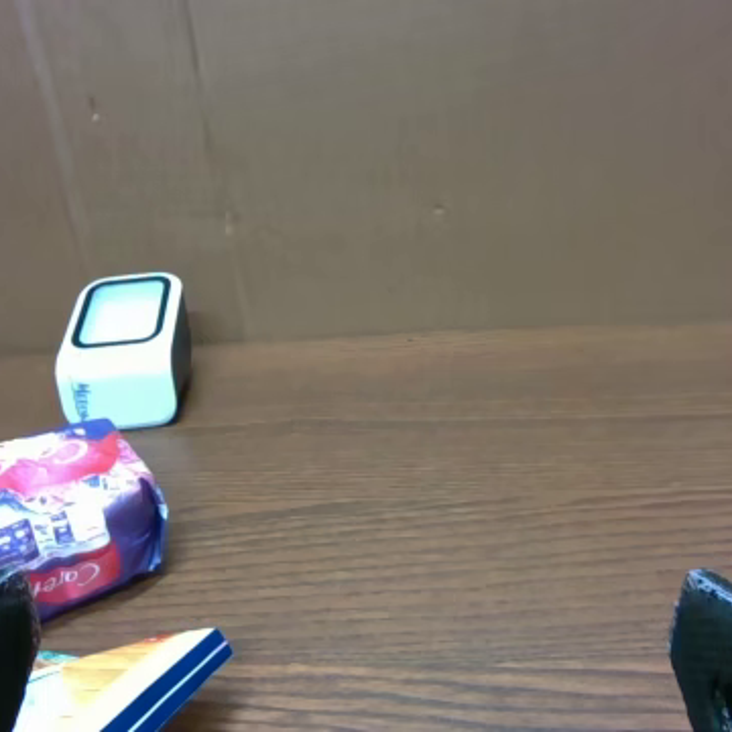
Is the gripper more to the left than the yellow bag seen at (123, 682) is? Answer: No
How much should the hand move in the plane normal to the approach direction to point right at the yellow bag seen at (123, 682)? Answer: Left 8.2 centimetres, down 13.0 centimetres
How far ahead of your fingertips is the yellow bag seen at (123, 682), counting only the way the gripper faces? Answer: 9.4 centimetres
